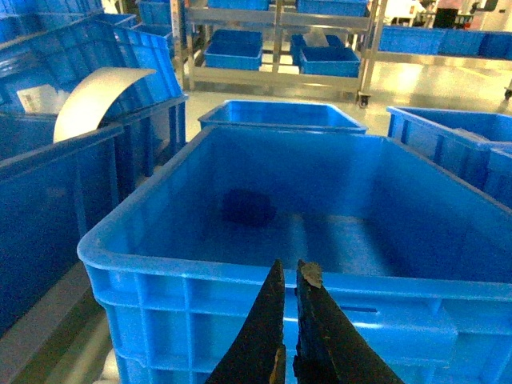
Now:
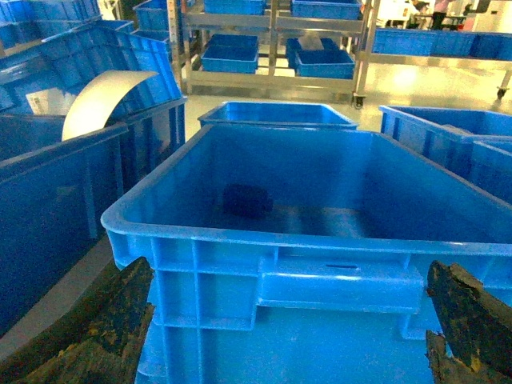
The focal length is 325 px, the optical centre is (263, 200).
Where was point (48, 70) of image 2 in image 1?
[40, 65]
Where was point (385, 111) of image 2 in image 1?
[393, 113]
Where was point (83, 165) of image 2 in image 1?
[73, 169]
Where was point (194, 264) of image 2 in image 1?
[186, 303]
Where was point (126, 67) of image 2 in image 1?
[123, 64]
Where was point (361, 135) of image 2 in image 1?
[370, 140]
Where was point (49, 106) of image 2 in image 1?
[41, 103]
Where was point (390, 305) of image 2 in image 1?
[416, 356]
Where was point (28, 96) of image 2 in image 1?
[19, 93]
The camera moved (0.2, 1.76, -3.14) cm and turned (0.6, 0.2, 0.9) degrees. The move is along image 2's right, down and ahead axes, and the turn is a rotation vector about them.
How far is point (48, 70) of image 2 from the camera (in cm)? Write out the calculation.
Match in image 1: (40, 65)
Lens distortion: small
With the camera's turn undone = (40, 65) rotated by (-0.6, -0.2, -0.9) degrees = (37, 72)
Shift in x = 37 − 48 = -11 px
Pixels from centre = 37 − 263 = -226 px
Depth = (focal length × move right − pixels from centre × move ahead) / shift = (325 × 0.2 − (-226) × (-3.14)) / (-11) = (65 − 709.64) / (-11) = -644.64 / (-11) = 58.6 cm
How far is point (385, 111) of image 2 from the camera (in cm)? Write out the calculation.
Match in image 1: (393, 113)
Lens distortion: small
With the camera's turn undone = (393, 113) rotated by (-0.6, -0.2, -0.9) degrees = (390, 115)
Shift in x = 390 − 385 = 5 px, too small to triangulate
Depth by eye ≈ 93.3 cm
